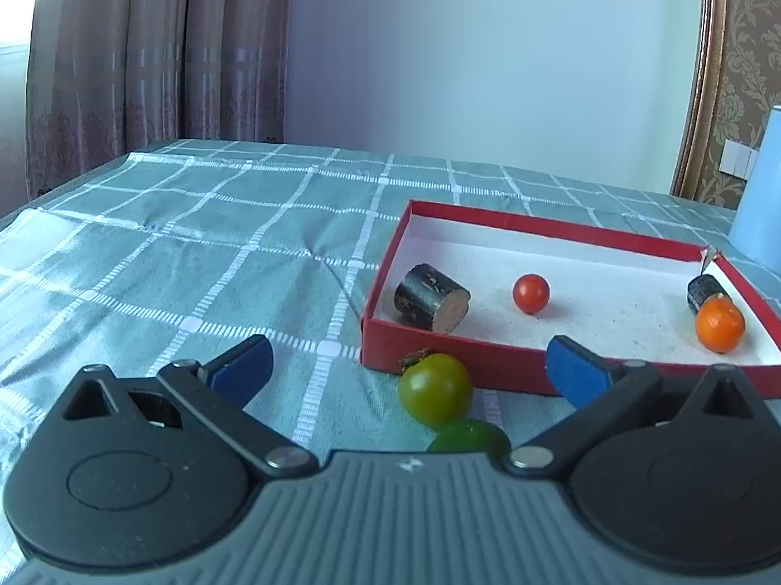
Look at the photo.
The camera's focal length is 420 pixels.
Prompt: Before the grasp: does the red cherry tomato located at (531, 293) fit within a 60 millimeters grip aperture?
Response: yes

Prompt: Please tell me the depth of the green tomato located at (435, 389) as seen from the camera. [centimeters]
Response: 17.3

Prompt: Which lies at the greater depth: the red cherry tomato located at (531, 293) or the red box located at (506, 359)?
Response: red cherry tomato

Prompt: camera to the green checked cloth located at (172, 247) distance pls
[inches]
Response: 11.9

